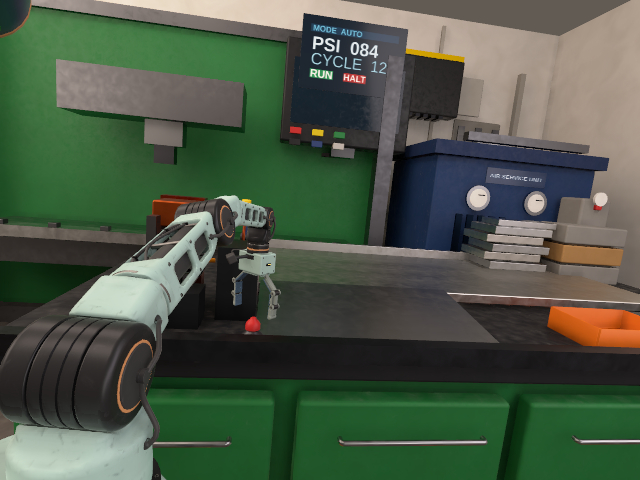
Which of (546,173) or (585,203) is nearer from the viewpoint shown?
(585,203)

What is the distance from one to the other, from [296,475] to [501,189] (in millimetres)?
2522

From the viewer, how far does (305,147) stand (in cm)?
325.2

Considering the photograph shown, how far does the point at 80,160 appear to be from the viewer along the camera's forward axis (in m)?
3.04

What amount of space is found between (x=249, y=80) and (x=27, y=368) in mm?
3156

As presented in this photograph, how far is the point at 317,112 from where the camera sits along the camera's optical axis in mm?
2971

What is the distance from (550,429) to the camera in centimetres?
119.8

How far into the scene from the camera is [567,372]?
1.18 meters

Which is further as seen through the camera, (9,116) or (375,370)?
(9,116)

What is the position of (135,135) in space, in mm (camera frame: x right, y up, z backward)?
(-1542, 873, -3063)

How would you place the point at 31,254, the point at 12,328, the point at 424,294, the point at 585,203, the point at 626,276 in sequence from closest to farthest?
the point at 12,328
the point at 424,294
the point at 31,254
the point at 585,203
the point at 626,276

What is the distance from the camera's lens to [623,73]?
11.688ft

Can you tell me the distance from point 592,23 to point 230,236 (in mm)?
5080

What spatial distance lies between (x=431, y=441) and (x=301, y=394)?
40.0 centimetres

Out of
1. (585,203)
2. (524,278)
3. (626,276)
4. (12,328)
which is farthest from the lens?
(626,276)

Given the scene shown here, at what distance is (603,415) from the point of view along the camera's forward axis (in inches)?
47.86

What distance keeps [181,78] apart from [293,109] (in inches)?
33.83

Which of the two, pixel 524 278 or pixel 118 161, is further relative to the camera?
pixel 118 161

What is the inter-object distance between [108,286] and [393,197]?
3416 millimetres

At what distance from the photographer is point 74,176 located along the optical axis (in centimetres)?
305.5

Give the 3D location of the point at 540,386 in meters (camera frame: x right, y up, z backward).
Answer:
(0.759, -0.504, -1.262)

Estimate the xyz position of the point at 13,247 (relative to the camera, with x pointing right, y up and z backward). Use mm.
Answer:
(-1982, -49, -2370)

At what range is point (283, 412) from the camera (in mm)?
1157
